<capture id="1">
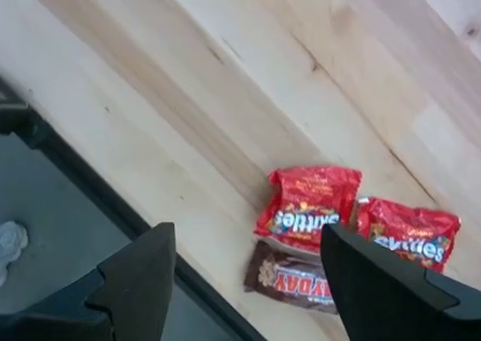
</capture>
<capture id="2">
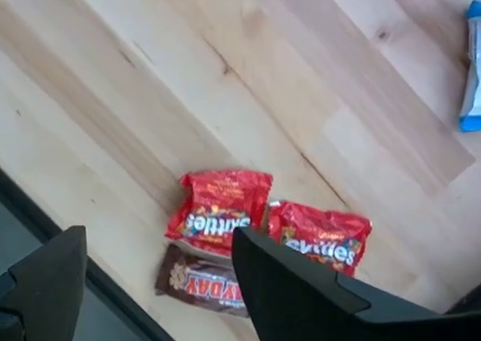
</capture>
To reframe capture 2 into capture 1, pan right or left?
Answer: left
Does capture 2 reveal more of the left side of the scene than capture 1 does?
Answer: no
